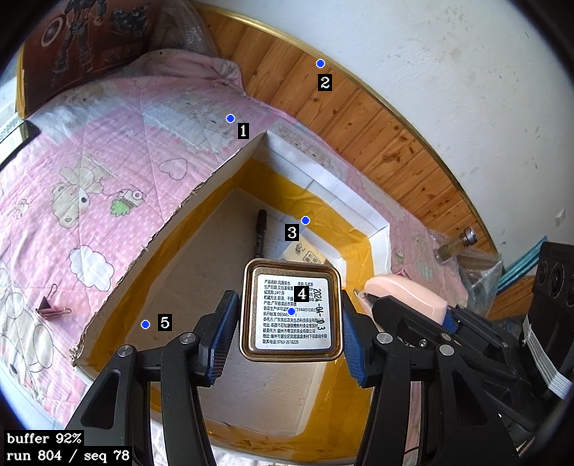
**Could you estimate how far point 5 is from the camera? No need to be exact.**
About 183 mm

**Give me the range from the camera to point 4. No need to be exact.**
About 93 mm

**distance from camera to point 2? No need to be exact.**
About 461 mm

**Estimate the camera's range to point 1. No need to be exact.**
About 457 mm

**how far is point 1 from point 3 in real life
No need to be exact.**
About 322 mm

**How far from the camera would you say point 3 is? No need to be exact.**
About 343 mm

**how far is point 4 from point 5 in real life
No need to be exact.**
About 182 mm

